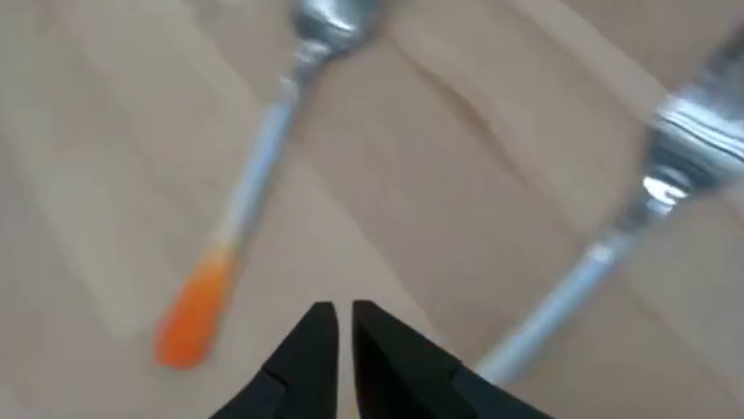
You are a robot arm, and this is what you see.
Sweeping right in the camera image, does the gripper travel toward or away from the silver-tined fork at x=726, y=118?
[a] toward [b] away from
[a]
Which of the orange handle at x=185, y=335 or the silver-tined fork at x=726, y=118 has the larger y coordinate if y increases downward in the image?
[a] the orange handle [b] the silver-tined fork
[a]
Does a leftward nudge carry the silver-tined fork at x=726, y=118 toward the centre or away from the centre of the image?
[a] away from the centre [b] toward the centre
[b]
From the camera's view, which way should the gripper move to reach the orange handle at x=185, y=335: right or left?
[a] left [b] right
[a]
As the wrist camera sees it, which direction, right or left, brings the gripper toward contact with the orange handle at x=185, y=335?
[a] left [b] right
[a]
